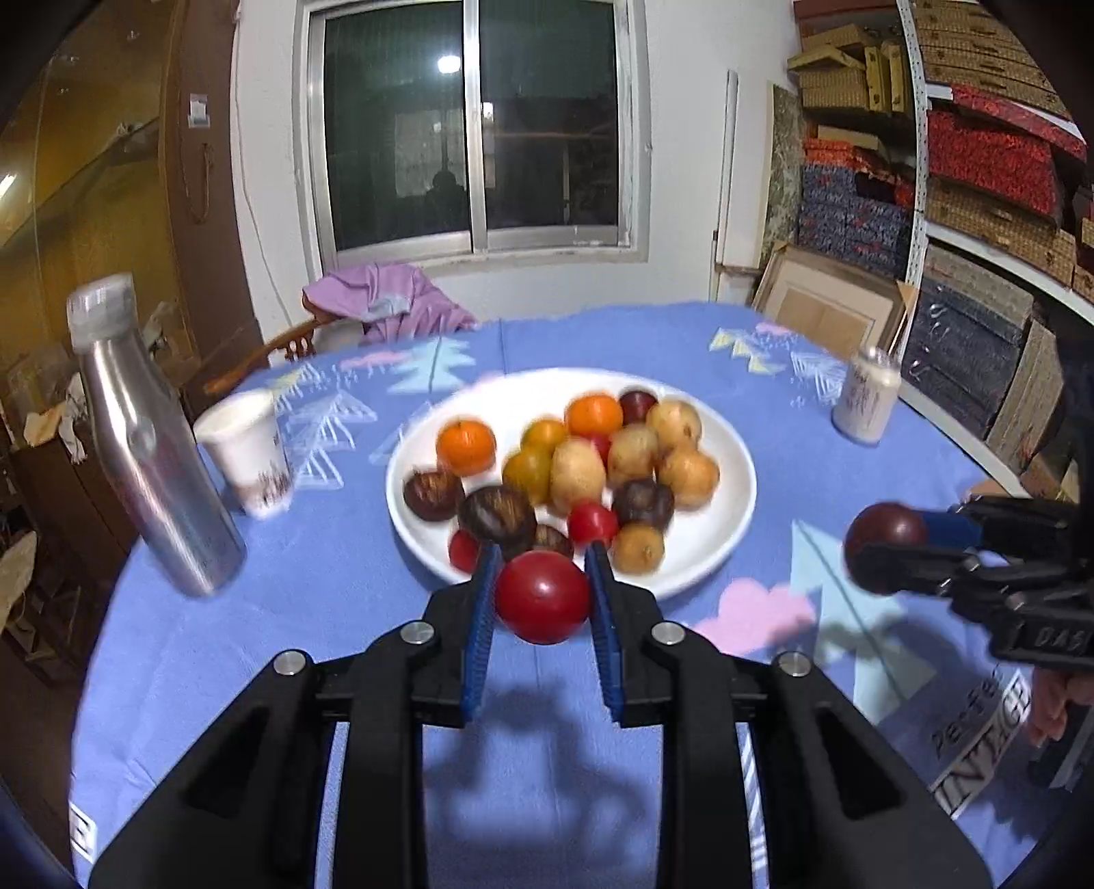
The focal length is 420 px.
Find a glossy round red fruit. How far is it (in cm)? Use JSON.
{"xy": [543, 597], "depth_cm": 10.2}
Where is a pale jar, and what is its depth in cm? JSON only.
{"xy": [867, 396], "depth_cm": 32.5}
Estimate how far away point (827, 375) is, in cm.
46.9
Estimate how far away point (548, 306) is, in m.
1.410
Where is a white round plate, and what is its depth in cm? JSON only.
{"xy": [741, 479], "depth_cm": 26.6}
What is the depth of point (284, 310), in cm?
118.1
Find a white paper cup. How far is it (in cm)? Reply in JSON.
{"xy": [247, 448], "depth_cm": 25.4}
